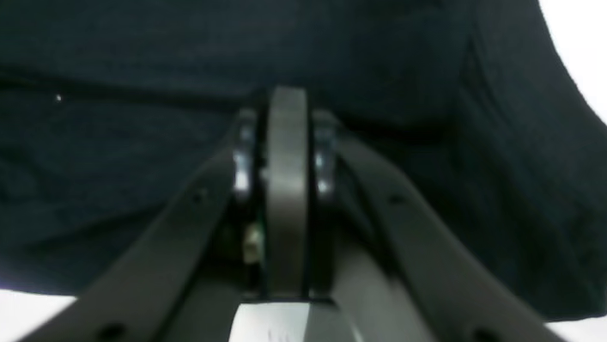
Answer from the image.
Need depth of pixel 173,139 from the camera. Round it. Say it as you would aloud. nineteen centimetres
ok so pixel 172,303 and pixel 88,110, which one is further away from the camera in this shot pixel 88,110
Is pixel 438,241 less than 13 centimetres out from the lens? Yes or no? yes
